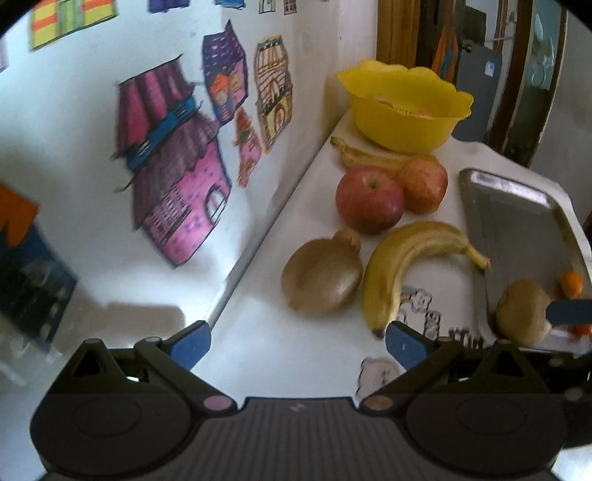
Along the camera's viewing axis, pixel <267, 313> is 0.22 m out.
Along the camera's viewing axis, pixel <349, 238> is 0.24 m out.
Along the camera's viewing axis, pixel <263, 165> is 0.24 m out.
